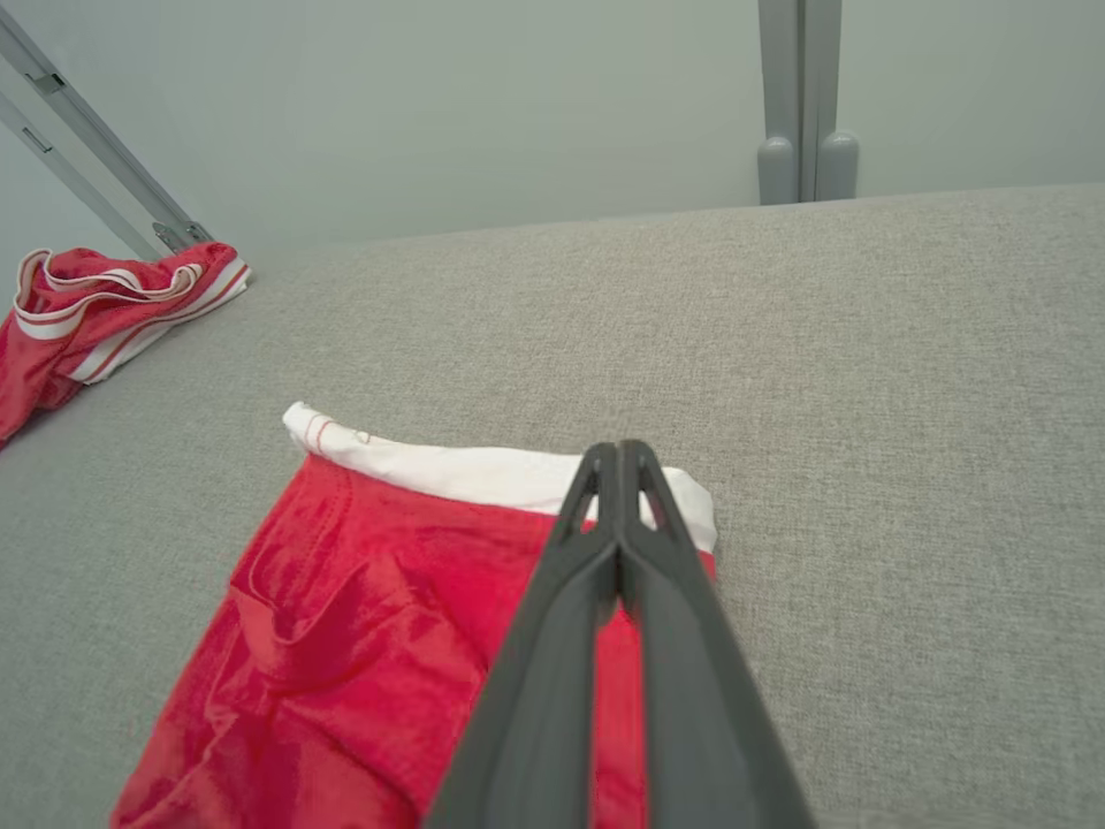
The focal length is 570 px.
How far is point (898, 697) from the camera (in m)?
0.169
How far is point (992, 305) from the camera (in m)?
0.250
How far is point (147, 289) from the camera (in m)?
0.413
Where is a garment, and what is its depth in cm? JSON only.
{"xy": [99, 303], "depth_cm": 40.9}
